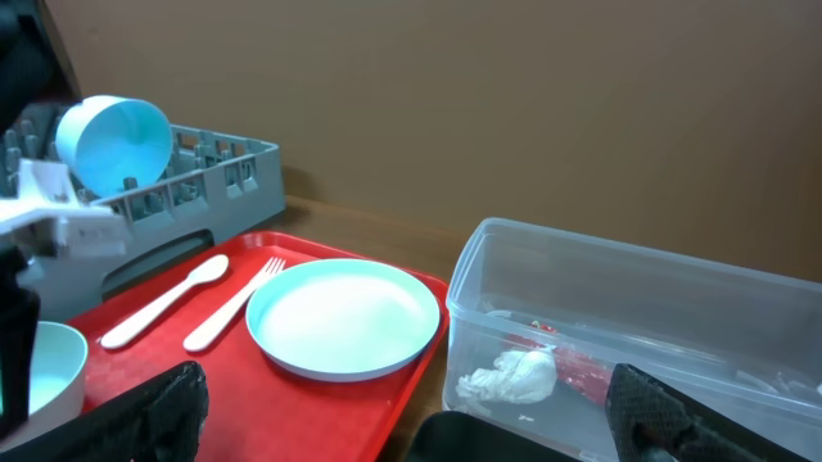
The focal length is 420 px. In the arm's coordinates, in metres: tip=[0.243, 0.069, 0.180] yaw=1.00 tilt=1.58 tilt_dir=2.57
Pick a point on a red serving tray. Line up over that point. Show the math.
Red serving tray: at (333, 411)
Spot straight below the gripper: below the image
Offset right in the image ≈ -0.039 m
Offset up in the image ≈ 0.157 m
Image right, in the arm's axes = (cos(yaw), sin(yaw)) = (cos(1.00), sin(1.00)) = (0.540, 0.841)
Image up, in the arm's axes = (-sin(yaw), cos(yaw)) = (-0.841, 0.540)
Move = offset right × image right + offset up × image up = -0.039 × (0.540, 0.841) + 0.157 × (-0.841, 0.540) = (-0.153, 0.052) m
Goal = tip + move = (0.243, 0.069) + (-0.153, 0.052) = (0.090, 0.121) m
Distance to move = √((-0.153)² + 0.052²) = 0.162 m
Lined up to begin with (within 0.02 m)? 0.162 ≥ 0.02, so no
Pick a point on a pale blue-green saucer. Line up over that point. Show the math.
Pale blue-green saucer: at (343, 317)
Spot straight below the gripper: below the image
Offset right in the image ≈ -0.048 m
Offset up in the image ≈ 0.270 m
Image right, in the arm's axes = (cos(yaw), sin(yaw)) = (cos(1.00), sin(1.00)) = (0.540, 0.841)
Image up, in the arm's axes = (-sin(yaw), cos(yaw)) = (-0.841, 0.540)
Move = offset right × image right + offset up × image up = -0.048 × (0.540, 0.841) + 0.270 × (-0.841, 0.540) = (-0.253, 0.105) m
Goal = tip + move = (0.243, 0.069) + (-0.253, 0.105) = (-0.010, 0.174) m
Distance to move = √((-0.253)² + 0.105²) = 0.274 m
Lined up to begin with (within 0.02 m)? 0.274 ≥ 0.02, so no
